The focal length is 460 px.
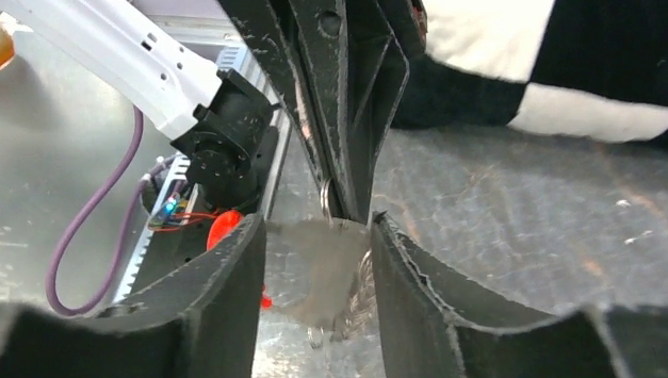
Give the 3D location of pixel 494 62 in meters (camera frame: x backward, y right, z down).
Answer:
(-0.443, 0.155, -0.123)

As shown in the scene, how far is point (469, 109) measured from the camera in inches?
19.47

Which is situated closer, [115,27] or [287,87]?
[287,87]

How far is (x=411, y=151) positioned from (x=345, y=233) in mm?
380

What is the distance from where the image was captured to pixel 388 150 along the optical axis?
0.551 m

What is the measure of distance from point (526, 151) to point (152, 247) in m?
0.435

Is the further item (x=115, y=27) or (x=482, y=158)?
(x=482, y=158)

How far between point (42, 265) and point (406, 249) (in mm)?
475

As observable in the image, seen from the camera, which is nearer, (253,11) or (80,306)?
(253,11)

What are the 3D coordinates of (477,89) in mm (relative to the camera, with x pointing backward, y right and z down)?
(-466, 146, -101)

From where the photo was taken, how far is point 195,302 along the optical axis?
7.7 cm

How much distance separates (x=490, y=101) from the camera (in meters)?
0.473

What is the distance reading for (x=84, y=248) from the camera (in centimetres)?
47.4

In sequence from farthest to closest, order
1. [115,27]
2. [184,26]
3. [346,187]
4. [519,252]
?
[184,26]
[519,252]
[115,27]
[346,187]

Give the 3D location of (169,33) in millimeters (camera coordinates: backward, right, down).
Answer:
(-679, -248, -235)

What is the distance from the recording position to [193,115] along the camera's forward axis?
37.5cm

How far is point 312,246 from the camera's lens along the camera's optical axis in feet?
0.626

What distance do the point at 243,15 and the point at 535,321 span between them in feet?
0.445

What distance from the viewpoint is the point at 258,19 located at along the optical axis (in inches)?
6.30

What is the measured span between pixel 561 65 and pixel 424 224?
0.203 m

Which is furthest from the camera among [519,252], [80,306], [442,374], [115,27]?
[519,252]

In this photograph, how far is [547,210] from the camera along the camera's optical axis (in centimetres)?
50.3
